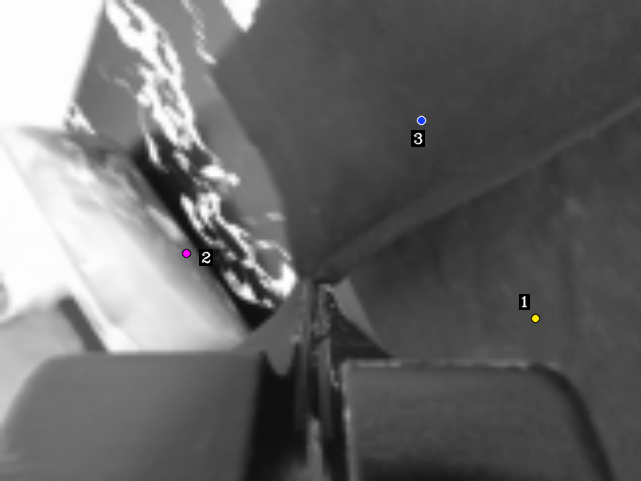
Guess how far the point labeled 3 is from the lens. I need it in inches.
6.4 inches.
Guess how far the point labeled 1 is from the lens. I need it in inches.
6.3 inches.
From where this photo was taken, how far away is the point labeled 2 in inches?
9.1 inches.
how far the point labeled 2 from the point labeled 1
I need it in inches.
7.3 inches.
